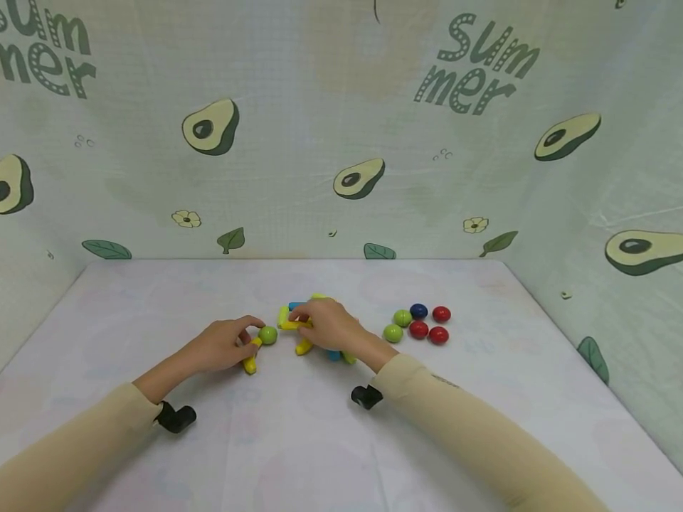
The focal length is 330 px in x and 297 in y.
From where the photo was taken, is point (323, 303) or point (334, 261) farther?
point (334, 261)

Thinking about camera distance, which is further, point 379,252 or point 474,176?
point 379,252

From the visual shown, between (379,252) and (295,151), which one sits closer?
(295,151)

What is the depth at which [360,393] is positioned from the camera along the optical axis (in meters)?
0.469

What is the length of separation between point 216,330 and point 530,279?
2.198 ft

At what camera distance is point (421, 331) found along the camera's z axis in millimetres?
617

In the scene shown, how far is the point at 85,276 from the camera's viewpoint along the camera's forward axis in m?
0.669

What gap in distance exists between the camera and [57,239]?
0.593 m

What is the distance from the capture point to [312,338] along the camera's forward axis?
51.7 centimetres

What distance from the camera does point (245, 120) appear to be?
1.661ft

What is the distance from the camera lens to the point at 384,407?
0.496 metres

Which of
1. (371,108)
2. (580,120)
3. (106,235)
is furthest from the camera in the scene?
(106,235)

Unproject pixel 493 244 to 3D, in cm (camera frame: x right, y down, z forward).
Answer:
(36.4, -3.0, 82.0)

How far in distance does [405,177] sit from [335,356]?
1.280 ft

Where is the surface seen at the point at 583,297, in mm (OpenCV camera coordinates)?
(436, 83, 631)

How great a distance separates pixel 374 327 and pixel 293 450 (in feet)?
0.901

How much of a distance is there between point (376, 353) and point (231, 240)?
1.432 feet

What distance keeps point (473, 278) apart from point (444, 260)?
8.3 cm

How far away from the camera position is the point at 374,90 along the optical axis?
507 mm

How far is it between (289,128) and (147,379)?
0.456 m

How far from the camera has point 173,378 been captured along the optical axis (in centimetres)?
40.0

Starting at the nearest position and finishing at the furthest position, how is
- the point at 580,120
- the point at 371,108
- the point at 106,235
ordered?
the point at 371,108
the point at 580,120
the point at 106,235

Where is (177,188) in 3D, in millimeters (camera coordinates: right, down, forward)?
(-310, -142, 589)
